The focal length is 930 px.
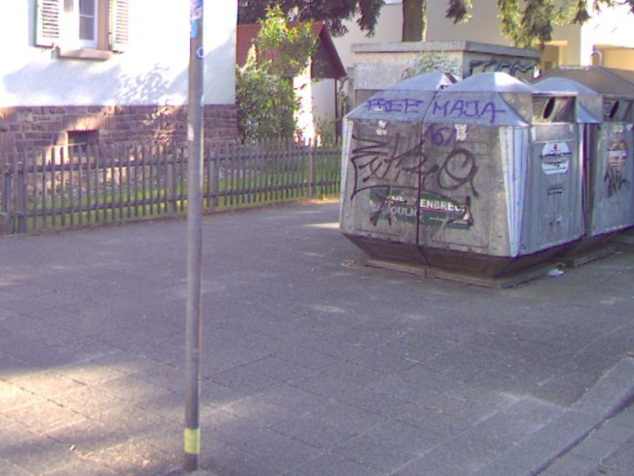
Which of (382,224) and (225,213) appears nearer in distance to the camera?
(382,224)

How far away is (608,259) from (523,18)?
24.0m

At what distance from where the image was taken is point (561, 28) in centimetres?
3654

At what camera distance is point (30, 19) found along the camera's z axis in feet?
41.6

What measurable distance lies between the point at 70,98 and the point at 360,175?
22.9 feet

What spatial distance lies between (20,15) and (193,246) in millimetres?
5833

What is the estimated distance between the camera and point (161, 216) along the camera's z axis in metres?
10.3

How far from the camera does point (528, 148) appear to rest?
24.9 ft

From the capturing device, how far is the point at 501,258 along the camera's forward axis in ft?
25.6

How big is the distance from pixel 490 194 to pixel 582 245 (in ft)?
6.12

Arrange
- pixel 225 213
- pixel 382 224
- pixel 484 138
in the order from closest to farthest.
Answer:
1. pixel 484 138
2. pixel 382 224
3. pixel 225 213

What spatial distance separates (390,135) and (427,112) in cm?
36

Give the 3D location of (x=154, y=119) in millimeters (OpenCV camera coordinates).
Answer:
(-2732, -1925, 15824)

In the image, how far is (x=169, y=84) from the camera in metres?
16.2

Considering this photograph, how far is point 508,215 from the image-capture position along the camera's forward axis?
7646 mm

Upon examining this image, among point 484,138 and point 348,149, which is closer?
point 484,138

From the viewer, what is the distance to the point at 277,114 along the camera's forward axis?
19481 mm

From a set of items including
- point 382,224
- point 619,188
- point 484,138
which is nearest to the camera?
point 484,138

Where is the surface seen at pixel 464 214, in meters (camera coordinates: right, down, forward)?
(1.09, -0.19, 7.80)

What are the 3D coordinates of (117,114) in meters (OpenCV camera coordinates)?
(-3.17, -1.88, 14.83)

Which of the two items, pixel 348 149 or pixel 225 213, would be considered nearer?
pixel 348 149

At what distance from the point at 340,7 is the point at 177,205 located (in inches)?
985

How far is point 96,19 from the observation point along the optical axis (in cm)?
1441
